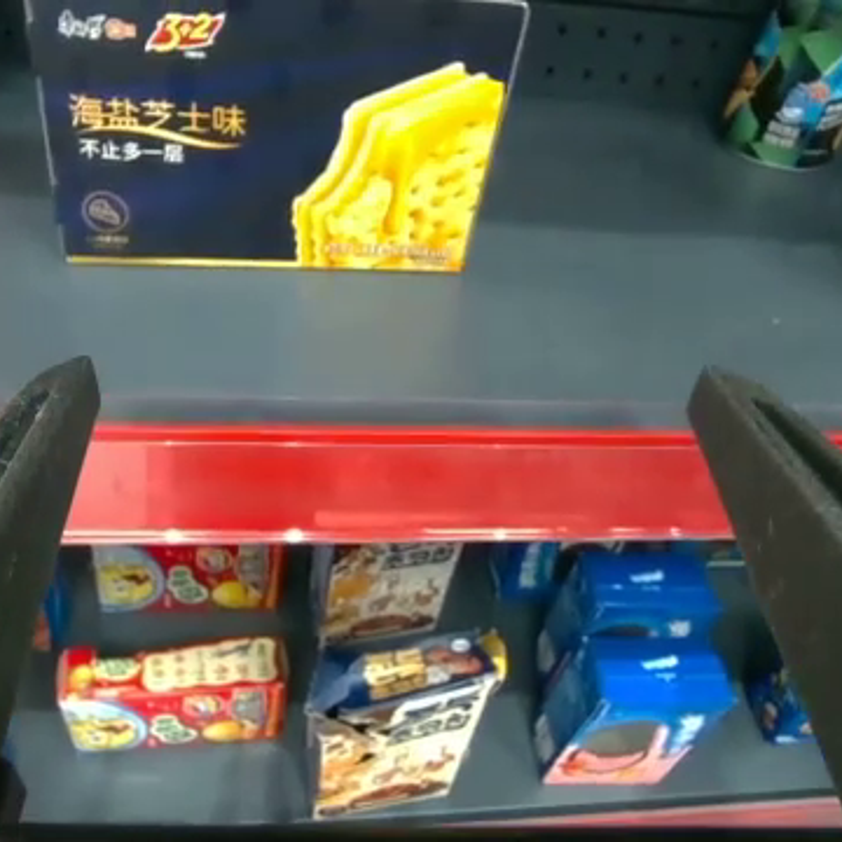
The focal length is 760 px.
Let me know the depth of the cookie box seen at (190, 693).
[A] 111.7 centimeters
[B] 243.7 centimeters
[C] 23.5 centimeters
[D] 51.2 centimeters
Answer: [D]
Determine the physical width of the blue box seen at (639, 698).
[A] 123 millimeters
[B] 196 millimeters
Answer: [A]
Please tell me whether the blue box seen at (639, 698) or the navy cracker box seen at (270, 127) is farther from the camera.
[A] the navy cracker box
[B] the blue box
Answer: [B]
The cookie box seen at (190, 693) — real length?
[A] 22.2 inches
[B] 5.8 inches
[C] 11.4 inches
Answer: [B]
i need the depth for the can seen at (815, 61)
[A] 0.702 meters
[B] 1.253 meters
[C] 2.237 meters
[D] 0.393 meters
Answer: [D]
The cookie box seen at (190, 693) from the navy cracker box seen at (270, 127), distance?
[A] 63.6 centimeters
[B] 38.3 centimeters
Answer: [B]
